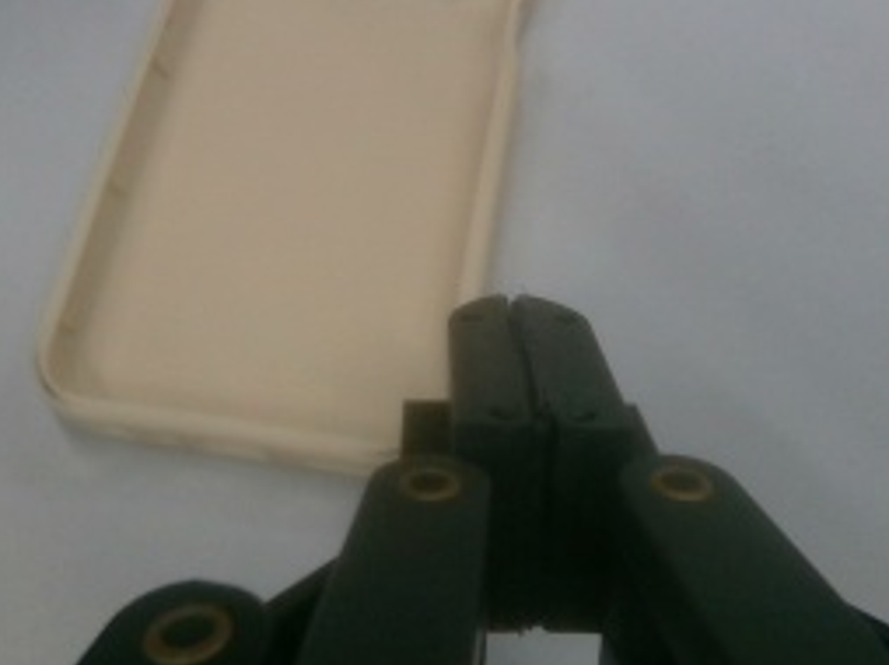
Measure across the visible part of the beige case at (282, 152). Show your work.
True span ≈ 8.7 cm
Edge pixels: (121, 126), (498, 188)
Span in pixels = √((498 - 121)² + (188 - 126)²) = 382 px
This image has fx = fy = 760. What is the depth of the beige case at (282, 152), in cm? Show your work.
Distance from the camera = focal length · true span / span in pixels = 760 · 8.7 / 382 = 17.3 cm
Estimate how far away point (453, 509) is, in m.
0.067
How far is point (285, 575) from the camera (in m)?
0.135
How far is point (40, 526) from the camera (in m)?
0.141
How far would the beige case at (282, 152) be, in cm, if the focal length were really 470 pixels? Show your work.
Distance from the camera = focal length · true span / span in pixels = 470 · 8.7 / 382 = 10.7 cm
